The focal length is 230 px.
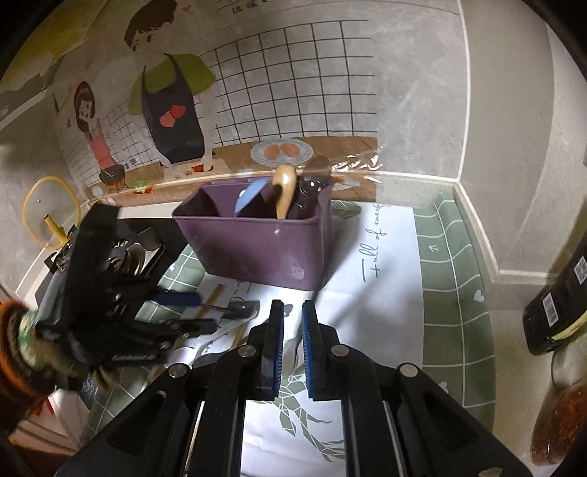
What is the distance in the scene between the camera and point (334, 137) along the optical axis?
0.328m

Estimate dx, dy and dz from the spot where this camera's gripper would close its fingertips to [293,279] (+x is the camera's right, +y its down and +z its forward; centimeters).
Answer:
(0.0, -0.1, 13.4)

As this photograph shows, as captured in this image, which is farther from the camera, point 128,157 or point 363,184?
point 128,157

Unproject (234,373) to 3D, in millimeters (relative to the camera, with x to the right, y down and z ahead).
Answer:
(-19, 41, 65)

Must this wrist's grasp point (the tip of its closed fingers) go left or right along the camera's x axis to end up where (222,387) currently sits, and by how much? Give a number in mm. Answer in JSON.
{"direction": "left", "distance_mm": 23}

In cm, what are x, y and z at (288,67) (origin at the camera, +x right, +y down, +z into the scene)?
(-0.7, -27.3, 26.0)

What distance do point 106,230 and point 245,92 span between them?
324 millimetres

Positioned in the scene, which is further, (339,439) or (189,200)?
(189,200)

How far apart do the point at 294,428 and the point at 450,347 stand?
0.178m

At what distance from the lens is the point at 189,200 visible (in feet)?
0.919

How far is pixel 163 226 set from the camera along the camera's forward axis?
44.9cm

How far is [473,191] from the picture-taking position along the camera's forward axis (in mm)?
241

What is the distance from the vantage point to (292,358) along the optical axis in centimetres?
21.6

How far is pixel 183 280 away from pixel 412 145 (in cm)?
41.6

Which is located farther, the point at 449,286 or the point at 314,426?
the point at 449,286

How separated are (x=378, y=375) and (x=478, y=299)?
0.687 feet

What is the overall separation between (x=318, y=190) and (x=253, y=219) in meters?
0.078

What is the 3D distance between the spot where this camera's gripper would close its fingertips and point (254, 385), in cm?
6.4

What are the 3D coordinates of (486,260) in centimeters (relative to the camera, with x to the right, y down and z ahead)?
(22.3, 1.3, 18.8)

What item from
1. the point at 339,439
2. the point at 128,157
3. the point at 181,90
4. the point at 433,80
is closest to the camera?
the point at 339,439

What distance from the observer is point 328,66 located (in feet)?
0.803

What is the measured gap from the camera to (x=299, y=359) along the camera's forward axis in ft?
0.702

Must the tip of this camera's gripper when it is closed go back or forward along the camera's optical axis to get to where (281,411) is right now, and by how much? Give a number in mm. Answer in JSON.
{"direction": "forward", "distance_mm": 46}

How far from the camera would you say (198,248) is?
0.282 metres

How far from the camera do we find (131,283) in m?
0.183

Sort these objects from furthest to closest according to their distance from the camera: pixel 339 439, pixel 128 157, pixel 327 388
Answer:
1. pixel 128 157
2. pixel 339 439
3. pixel 327 388

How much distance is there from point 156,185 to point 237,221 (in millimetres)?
454
